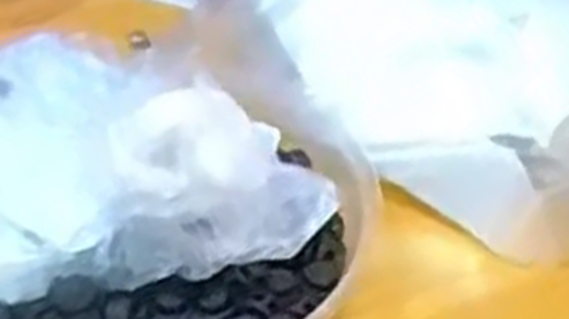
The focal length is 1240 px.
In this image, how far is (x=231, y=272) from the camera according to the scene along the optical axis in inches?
19.78

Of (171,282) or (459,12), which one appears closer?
(171,282)

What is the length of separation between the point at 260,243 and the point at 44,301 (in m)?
0.09

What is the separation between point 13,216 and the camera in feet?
1.66

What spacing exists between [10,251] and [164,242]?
0.207 feet

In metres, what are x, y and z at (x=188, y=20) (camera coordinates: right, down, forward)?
(-0.055, -0.081, 0.719)

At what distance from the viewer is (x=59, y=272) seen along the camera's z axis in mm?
495

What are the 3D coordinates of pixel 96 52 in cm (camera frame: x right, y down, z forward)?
(-8.7, -5.0, 58.3)

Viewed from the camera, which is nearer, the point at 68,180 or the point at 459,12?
the point at 68,180

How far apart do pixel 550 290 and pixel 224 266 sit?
141 millimetres

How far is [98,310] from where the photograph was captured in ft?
1.64

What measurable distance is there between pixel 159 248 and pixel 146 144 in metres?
0.04

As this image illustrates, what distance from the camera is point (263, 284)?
51.0 centimetres

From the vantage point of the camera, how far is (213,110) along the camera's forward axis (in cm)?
47.4

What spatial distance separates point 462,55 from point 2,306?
0.840ft

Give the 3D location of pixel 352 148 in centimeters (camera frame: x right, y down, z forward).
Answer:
(3.2, -0.5, 58.9)

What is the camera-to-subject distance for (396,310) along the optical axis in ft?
1.72

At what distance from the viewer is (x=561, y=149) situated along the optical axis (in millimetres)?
565

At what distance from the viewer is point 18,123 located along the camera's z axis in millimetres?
524

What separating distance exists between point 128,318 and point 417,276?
0.13 m
